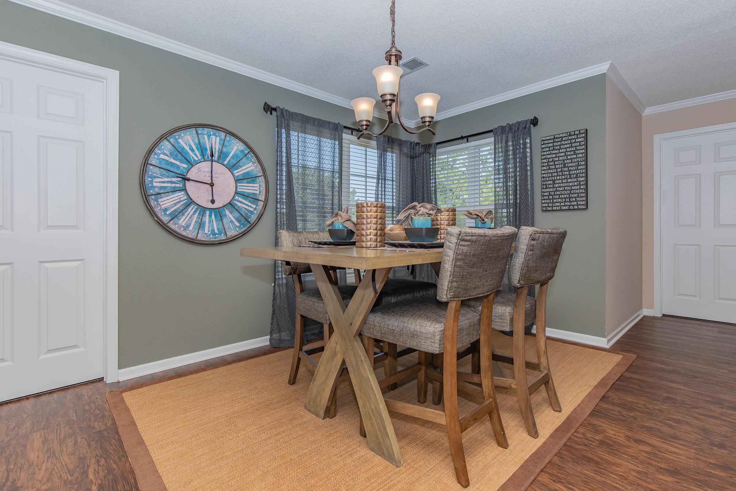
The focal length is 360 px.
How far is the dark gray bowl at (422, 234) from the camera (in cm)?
174.6
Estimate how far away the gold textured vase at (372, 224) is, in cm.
178.6
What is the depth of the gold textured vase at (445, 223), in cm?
207.4
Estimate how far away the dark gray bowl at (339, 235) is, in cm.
206.8
